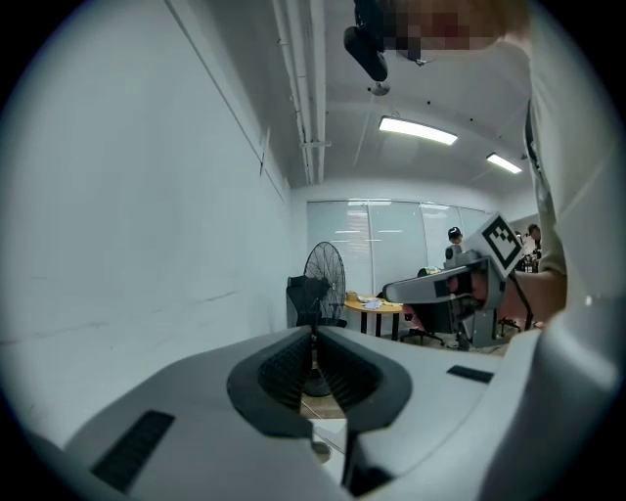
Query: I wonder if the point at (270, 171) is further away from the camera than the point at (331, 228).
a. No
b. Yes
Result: a
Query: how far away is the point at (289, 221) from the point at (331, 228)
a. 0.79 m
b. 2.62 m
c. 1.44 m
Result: a
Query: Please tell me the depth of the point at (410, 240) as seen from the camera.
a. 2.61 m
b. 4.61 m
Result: a
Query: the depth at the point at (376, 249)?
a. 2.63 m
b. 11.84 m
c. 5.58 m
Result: a
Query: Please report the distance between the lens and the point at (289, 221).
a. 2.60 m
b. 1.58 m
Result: a
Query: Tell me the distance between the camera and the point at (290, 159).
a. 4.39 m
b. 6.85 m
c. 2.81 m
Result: c
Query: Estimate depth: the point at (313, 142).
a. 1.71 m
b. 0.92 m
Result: a
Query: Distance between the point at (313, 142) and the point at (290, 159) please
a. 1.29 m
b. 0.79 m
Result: a
